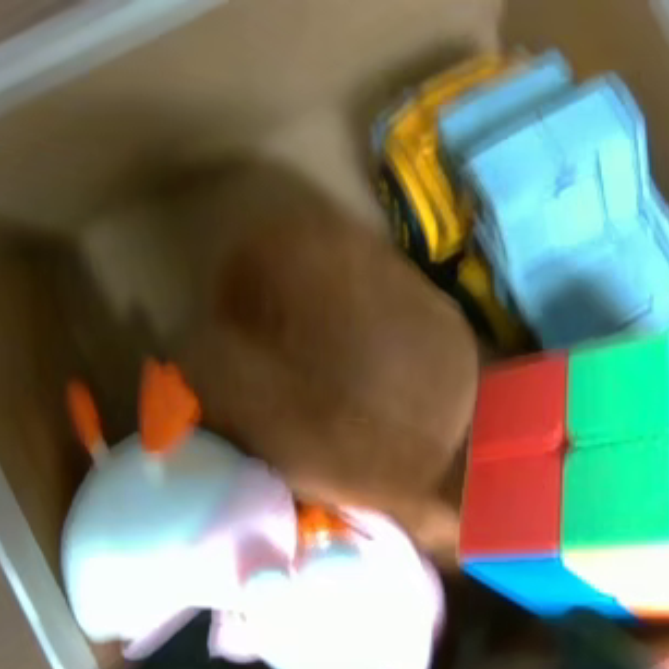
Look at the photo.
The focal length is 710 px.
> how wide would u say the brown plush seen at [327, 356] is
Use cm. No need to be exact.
7 cm
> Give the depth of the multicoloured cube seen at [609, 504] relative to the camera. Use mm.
143 mm
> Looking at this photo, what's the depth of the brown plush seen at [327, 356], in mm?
172 mm
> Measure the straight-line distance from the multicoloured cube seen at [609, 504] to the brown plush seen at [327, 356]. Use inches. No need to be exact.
3 in
